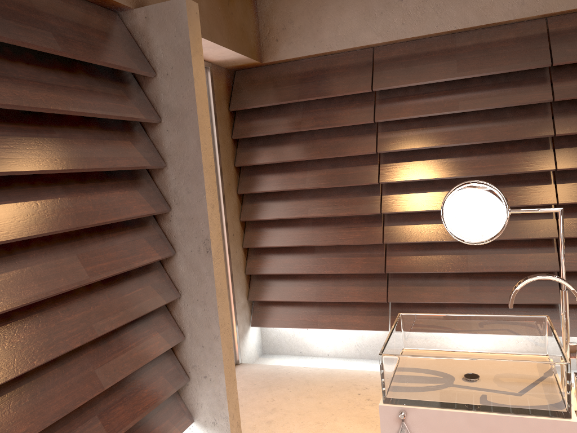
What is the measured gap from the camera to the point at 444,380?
1.16m

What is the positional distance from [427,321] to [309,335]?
218cm

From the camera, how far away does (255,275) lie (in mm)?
3577

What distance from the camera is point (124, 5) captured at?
6.73 ft

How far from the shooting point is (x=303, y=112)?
3.28 meters

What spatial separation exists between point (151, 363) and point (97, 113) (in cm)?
103

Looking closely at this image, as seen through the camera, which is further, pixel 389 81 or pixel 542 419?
pixel 389 81

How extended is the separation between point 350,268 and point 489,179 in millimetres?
1005

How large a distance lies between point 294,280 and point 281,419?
107 centimetres

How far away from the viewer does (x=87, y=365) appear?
67.4 inches

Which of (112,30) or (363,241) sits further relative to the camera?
(363,241)

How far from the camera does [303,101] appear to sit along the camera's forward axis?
131 inches

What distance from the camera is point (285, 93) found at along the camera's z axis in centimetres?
328

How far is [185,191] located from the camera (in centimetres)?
212

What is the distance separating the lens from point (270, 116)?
3370 millimetres

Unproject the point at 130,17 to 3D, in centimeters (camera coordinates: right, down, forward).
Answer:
(-67, -84, 211)

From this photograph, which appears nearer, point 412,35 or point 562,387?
point 562,387

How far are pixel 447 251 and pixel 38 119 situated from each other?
2.36 metres

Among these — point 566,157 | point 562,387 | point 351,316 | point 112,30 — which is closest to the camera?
point 562,387

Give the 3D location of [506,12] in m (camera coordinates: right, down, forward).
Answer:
(1.23, -1.15, 2.82)

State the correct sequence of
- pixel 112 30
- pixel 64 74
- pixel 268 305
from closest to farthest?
1. pixel 64 74
2. pixel 112 30
3. pixel 268 305

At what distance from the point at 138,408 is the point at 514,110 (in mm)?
2496

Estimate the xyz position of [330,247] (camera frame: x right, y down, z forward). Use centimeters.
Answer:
(28, 21, 335)
